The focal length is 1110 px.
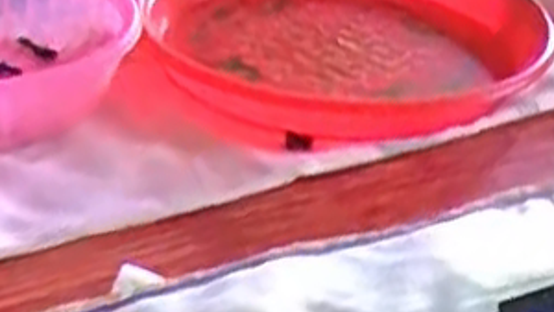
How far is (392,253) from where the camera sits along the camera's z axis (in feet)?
1.65

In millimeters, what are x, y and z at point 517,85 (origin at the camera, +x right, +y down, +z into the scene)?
(141, -41, 645)

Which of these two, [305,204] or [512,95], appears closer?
[305,204]

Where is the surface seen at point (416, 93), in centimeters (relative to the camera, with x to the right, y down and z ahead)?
(9.0, -4.0, 71.1)

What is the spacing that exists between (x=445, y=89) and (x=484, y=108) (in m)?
0.08

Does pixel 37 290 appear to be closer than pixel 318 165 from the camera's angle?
Yes

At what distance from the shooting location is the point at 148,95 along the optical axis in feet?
2.28

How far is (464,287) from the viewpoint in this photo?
472 mm

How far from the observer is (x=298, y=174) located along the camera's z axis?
587mm

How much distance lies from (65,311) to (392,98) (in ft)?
0.98

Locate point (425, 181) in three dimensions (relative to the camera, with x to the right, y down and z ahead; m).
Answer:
(0.080, 0.014, 0.599)

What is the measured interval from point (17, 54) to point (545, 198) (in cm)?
38.1

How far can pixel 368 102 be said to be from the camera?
70.2cm

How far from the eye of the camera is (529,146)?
0.63 meters

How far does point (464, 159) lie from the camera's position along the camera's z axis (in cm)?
61.6

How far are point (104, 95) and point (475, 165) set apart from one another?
22.1 centimetres

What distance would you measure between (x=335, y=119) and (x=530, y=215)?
0.577 ft

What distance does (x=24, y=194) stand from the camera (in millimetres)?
591

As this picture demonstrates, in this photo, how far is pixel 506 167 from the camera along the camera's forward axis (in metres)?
0.61

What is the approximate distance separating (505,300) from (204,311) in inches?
5.03

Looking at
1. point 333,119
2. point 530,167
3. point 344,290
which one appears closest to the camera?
point 344,290

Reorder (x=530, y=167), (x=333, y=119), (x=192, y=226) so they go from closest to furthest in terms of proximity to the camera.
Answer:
(x=192, y=226)
(x=530, y=167)
(x=333, y=119)
